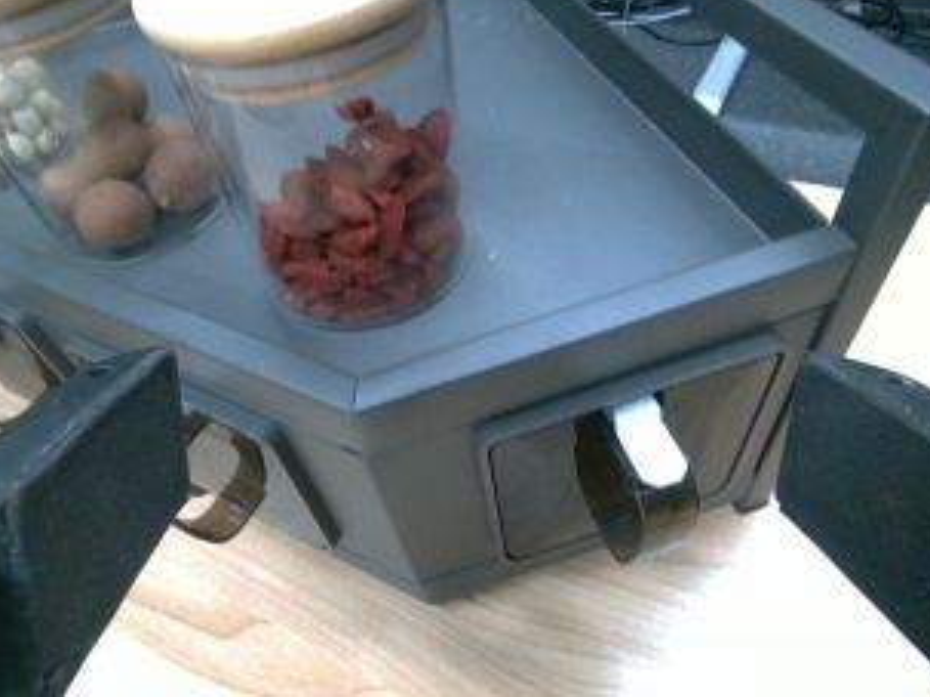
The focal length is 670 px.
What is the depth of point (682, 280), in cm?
15.5
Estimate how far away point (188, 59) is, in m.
0.127
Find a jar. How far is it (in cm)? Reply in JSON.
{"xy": [311, 69], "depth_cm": 12.6}
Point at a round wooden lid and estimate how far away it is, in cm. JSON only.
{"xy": [225, 13], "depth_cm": 12.5}
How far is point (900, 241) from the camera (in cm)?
15.4
